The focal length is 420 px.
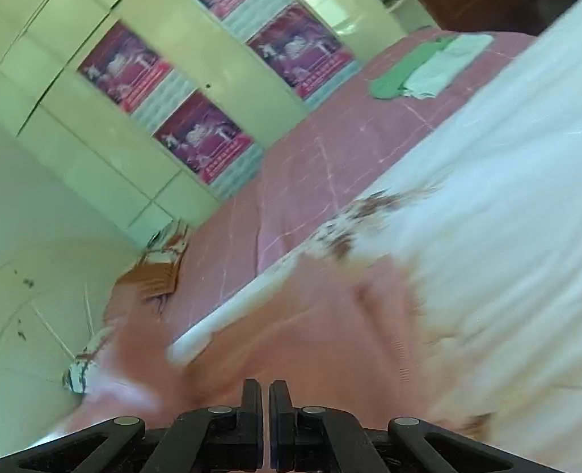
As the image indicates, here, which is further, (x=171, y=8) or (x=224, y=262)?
(x=171, y=8)

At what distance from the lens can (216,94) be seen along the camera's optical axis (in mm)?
2297

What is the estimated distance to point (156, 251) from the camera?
1.976 m

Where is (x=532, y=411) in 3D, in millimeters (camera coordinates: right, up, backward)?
(99, -67, -141)

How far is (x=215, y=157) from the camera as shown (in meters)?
2.459

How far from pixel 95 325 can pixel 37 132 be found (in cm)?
131.5

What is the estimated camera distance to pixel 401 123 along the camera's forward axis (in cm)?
109.3

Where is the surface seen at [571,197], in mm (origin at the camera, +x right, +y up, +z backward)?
(153, 26, -196)

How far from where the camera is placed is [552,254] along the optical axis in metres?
0.184

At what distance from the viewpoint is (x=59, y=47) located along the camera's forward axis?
2.034m

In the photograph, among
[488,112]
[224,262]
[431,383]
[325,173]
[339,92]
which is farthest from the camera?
[339,92]

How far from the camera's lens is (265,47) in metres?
2.203

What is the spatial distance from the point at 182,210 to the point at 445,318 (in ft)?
8.174

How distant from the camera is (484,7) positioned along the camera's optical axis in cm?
248.6

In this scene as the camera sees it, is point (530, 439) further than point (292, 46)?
No

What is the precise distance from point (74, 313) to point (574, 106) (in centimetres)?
197.2

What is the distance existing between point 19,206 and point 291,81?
1.637m

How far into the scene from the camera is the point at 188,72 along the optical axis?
2222 millimetres

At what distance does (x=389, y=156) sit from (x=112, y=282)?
5.544ft

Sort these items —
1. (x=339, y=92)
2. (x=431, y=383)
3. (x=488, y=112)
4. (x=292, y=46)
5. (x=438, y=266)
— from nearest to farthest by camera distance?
(x=431, y=383) → (x=438, y=266) → (x=488, y=112) → (x=339, y=92) → (x=292, y=46)

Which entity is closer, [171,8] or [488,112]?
[488,112]

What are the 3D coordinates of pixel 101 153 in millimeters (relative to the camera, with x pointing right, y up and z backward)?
(-1127, 525, -2364)

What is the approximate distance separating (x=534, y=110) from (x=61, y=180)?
2.670 m
